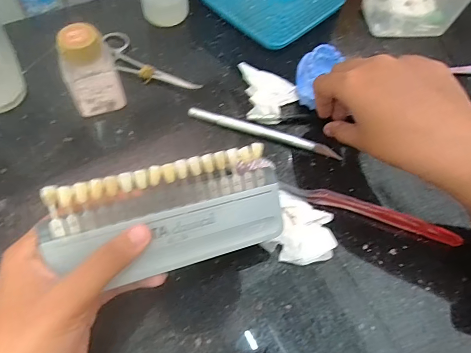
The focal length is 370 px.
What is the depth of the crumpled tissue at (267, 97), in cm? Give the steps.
Edge pixels: (238, 64), (279, 122)
True size parallel to the image plane ≈ 6.7 cm
Apparent size = √((279 − 238)² + (122 − 64)²) = 71 px
Depth = focal length × true size ÷ apparent size = 370 × 6.7 ÷ 71 = 34.9 cm
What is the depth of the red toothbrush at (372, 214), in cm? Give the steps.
Edge pixels: (279, 183), (463, 241)
True size parallel to the image plane ≈ 15.4 cm
Apparent size = √((463 − 279)² + (241 − 183)²) = 193 px
Depth = focal length × true size ÷ apparent size = 370 × 15.4 ÷ 193 = 29.5 cm
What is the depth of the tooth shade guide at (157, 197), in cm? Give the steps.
Edge pixels: (38, 246), (278, 195)
True size parallel to the image plane ≈ 15.6 cm
Apparent size = √((278 − 38)² + (246 − 195)²) = 245 px
Depth = focal length × true size ÷ apparent size = 370 × 15.6 ÷ 245 = 23.6 cm
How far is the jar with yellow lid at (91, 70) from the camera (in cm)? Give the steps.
Edge pixels: (73, 23), (104, 113)
True size parallel to the image plane ≈ 8.0 cm
Apparent size = √((104 − 73)² + (113 − 23)²) = 95 px
Depth = focal length × true size ÷ apparent size = 370 × 8.0 ÷ 95 = 31.2 cm
